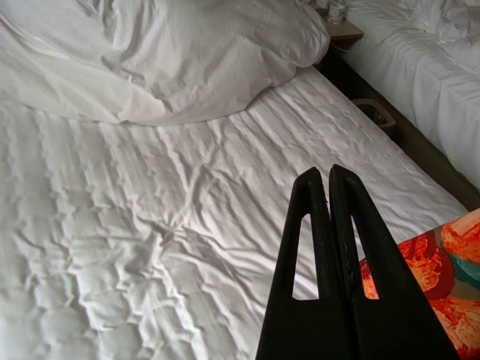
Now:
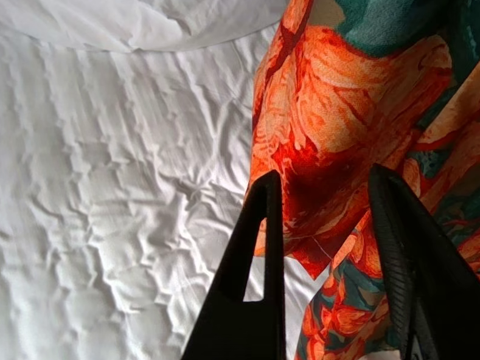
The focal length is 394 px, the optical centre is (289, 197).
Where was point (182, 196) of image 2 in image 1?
[157, 235]
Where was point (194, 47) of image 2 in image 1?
[173, 123]
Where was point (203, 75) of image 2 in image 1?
[179, 144]
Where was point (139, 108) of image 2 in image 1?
[122, 166]
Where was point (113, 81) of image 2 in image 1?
[100, 145]
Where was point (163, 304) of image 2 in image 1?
[135, 324]
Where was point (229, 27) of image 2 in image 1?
[204, 109]
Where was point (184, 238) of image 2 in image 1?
[157, 269]
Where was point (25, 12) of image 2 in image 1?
[30, 86]
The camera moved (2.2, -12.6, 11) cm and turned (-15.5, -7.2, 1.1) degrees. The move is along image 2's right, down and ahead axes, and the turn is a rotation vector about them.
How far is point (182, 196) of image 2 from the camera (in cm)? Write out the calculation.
Match in image 1: (157, 235)
Lens distortion: small
With the camera's turn undone = (157, 235) rotated by (15.5, 7.2, -1.1) degrees = (209, 130)
Parallax in y = 130 - 196 = -66 px
Pixels from centre = 130 - 197 = -67 px
Depth = (focal length * move down - pixels from centre * move ahead) / parallax = (394 * (-12.6) - (-67) * 11) / (-66) = (-4964.4 - (-737)) / (-66) = -4227.4 / (-66) = 64.1 cm
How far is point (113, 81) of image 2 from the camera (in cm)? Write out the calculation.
Match in image 1: (100, 145)
Lens distortion: small
With the camera's turn undone = (100, 145) rotated by (15.5, 7.2, -1.1) degrees = (145, 39)
Parallax in y = 39 - 81 = -42 px
Pixels from centre = 39 - 197 = -158 px
Depth = (focal length * move down - pixels from centre * move ahead) / parallax = (394 * (-12.6) - (-158) * 11) / (-42) = (-4964.4 - (-1738)) / (-42) = -3226.4 / (-42) = 76.8 cm
